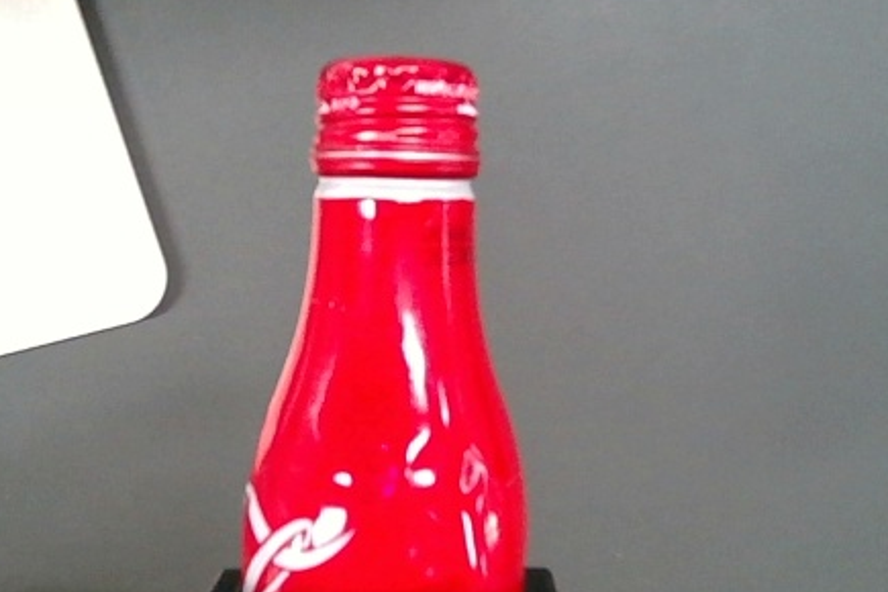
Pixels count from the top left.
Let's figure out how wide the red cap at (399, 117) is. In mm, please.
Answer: ~25 mm
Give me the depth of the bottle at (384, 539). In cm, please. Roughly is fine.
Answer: ~12 cm
